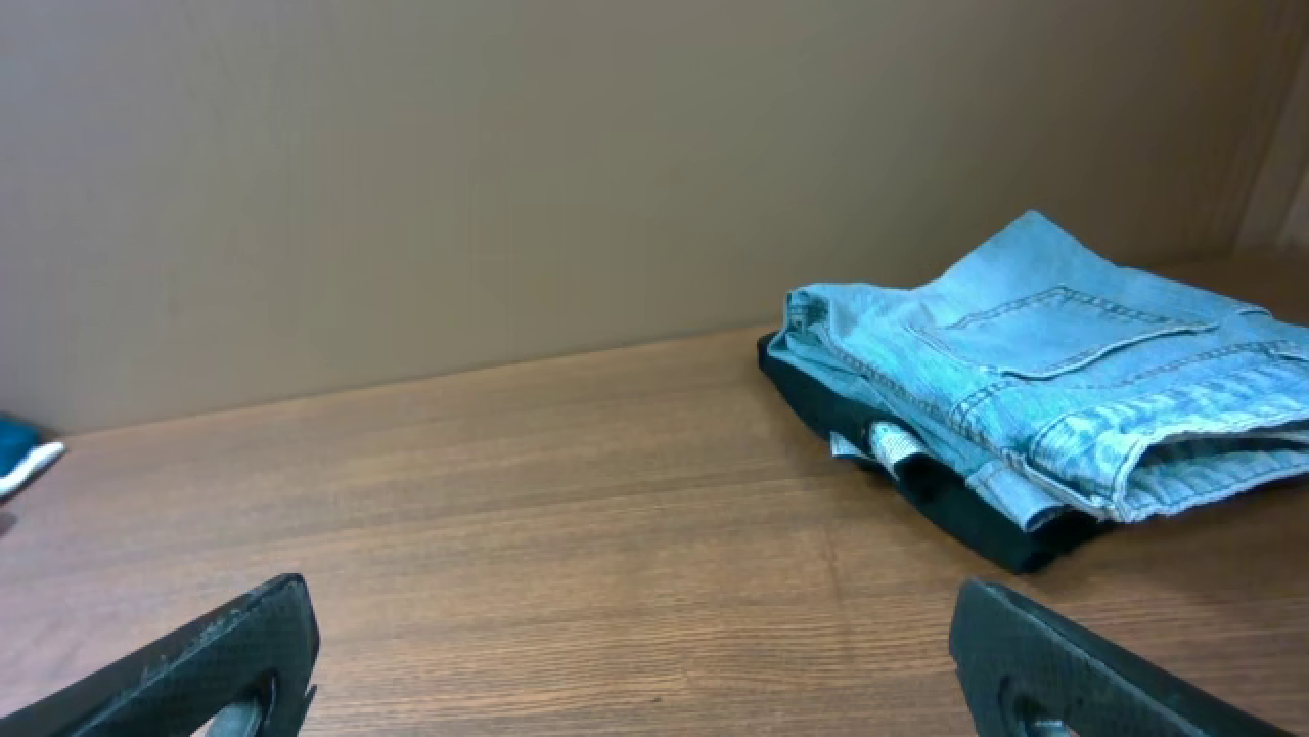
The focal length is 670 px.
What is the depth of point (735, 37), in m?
0.503
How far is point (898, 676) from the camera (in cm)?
28.1
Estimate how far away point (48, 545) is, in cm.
50.0
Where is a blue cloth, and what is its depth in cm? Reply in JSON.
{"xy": [1097, 385], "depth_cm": 31.5}
